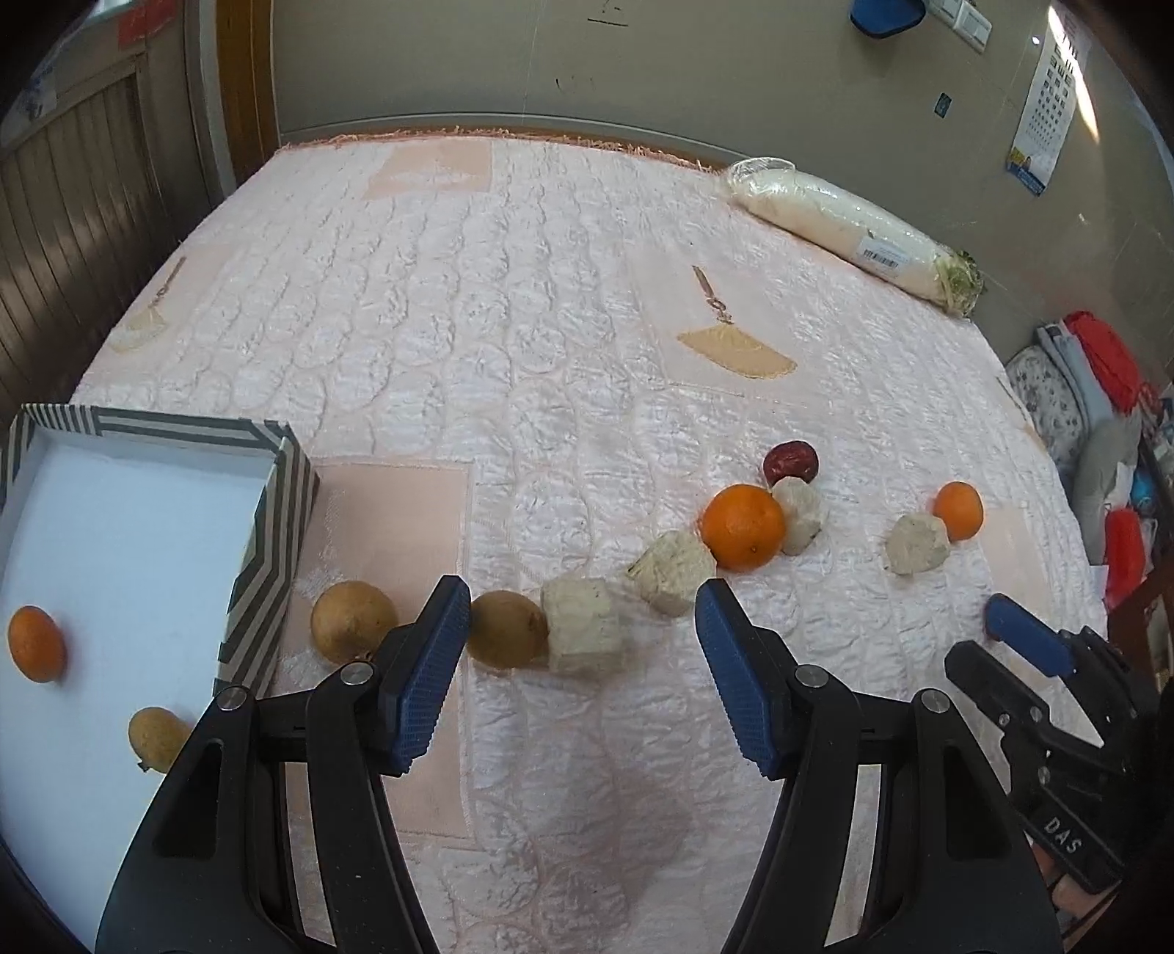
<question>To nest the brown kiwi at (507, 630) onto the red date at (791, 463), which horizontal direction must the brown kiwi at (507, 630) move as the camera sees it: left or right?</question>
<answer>right</answer>
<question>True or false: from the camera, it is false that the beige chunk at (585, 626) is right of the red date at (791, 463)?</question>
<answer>true</answer>
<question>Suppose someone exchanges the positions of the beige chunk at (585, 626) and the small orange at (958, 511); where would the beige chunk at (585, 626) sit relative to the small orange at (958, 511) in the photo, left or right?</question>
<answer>right</answer>
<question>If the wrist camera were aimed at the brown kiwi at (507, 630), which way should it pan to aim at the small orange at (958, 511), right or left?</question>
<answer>right</answer>
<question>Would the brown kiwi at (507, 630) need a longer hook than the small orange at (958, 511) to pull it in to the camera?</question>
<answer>no</answer>
